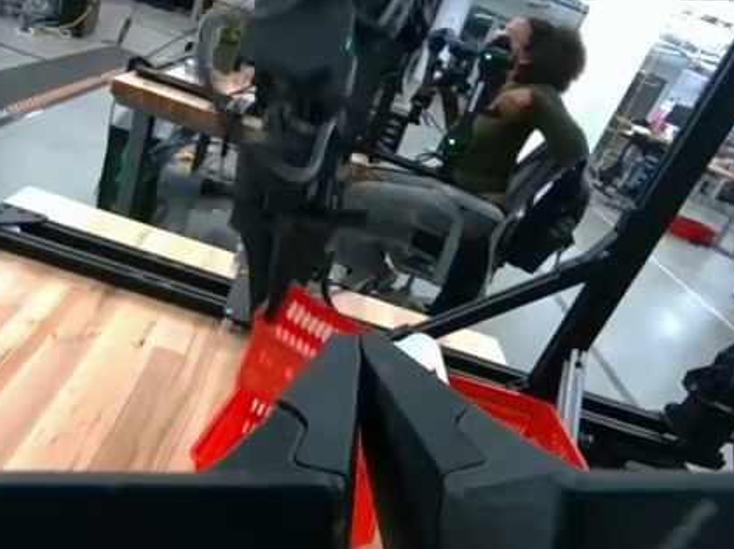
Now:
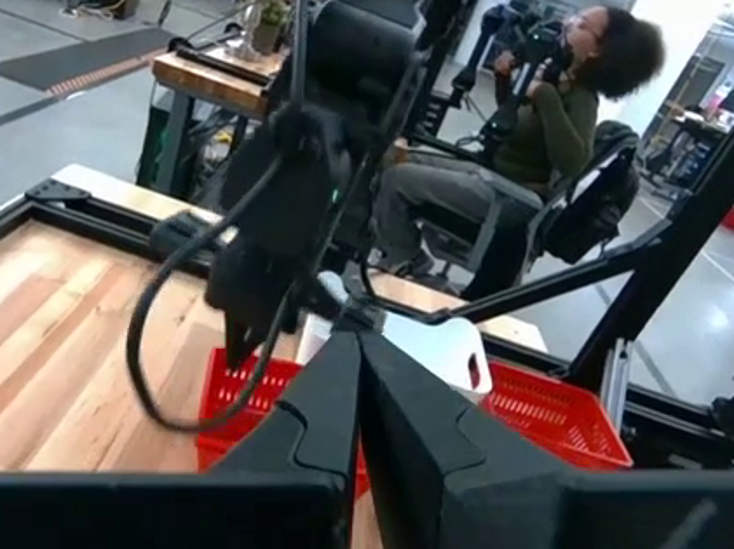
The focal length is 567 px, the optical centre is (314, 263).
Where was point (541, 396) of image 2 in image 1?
[500, 408]
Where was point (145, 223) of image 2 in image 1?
[104, 246]
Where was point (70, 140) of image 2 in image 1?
[26, 161]
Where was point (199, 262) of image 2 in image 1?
[160, 284]
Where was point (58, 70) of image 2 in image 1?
[14, 89]
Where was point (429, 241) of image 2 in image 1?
[393, 256]
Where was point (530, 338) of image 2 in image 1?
[490, 351]
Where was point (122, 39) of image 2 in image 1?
[81, 57]
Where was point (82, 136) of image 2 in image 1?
[40, 156]
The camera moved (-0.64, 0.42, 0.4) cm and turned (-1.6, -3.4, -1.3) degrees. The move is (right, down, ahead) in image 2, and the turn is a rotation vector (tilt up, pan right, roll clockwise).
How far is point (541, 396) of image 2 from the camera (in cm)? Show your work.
Match in image 1: (500, 408)
Lens distortion: small
With the camera's turn undone = (500, 408) rotated by (1.6, 3.4, 1.3) degrees = (533, 399)
Parallax in x = 533 − 541 = -8 px, too small to triangulate
Estimated depth ≈ 64.1 cm
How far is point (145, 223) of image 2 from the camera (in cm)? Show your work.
Match in image 1: (104, 246)
Lens distortion: small
With the camera's turn undone = (104, 246) rotated by (1.6, 3.4, 1.3) degrees = (142, 226)
Parallax in x = 142 − 145 = -3 px, too small to triangulate
Estimated depth ≈ 73.5 cm
